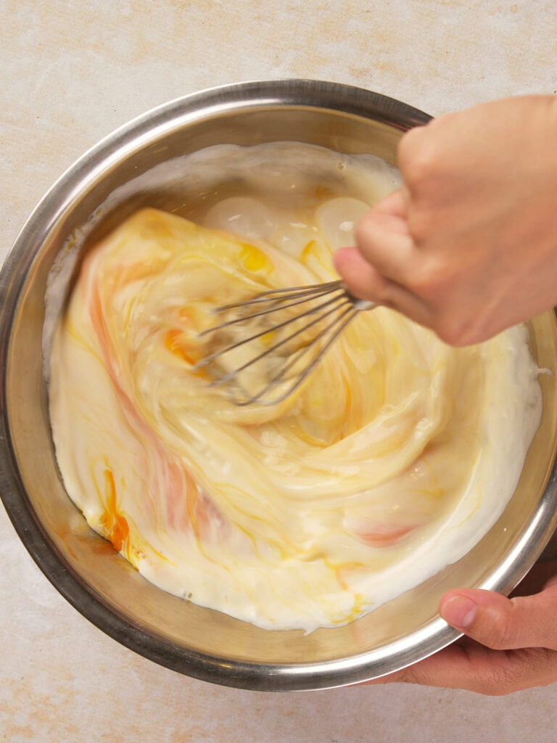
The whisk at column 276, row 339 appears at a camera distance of 38.3 cm.
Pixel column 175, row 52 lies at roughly 36.8 cm from the camera.
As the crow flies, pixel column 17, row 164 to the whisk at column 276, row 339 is 12.7 cm.
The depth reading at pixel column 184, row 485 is 36.5 cm.
